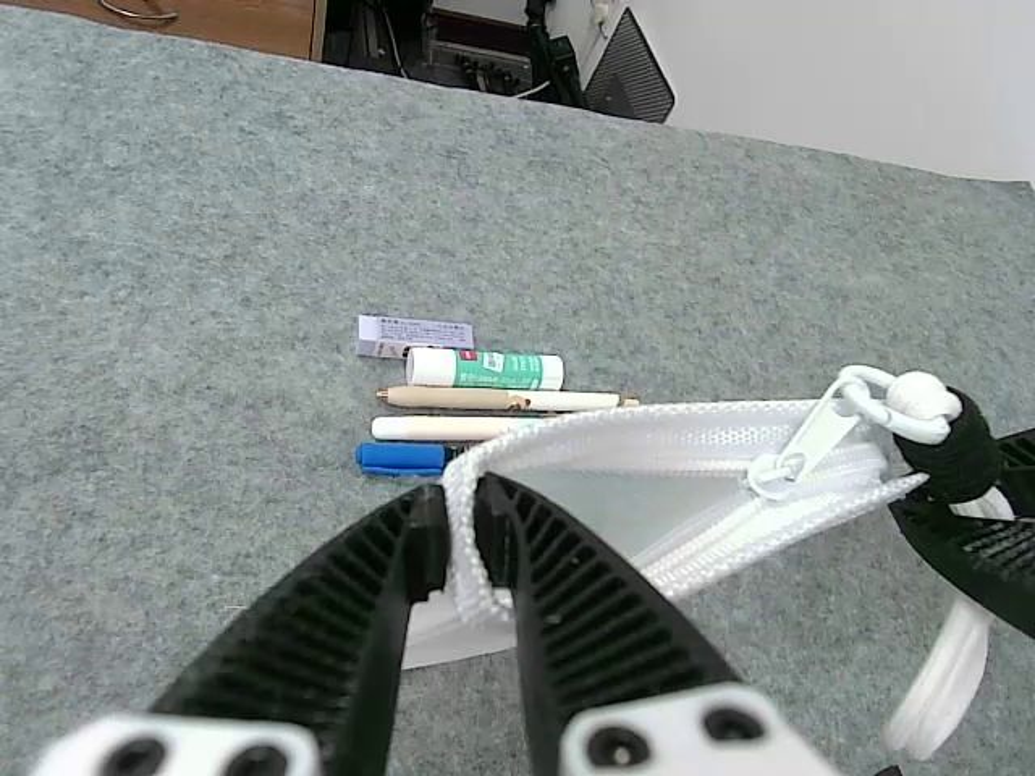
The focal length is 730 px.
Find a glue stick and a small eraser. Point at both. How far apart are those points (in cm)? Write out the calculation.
Glue stick: pixel (482, 367), depth ~ 34.7 cm
Small eraser: pixel (395, 333), depth ~ 34.5 cm
Gap across the image ~ 4.4 cm
Depth gap = 34.7 - 34.5 = 0.2 cm
Straight-line distance = sqrt(gap across the image**2 + depth gap**2) = sqrt(4.4**2 + 0.2**2) = 4.4 cm
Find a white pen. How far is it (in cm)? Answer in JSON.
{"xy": [452, 427], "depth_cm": 32.6}
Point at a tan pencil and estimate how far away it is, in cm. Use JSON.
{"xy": [502, 398], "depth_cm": 34.5}
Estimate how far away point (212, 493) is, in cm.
29.3
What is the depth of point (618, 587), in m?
0.099
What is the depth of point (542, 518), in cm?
11.8
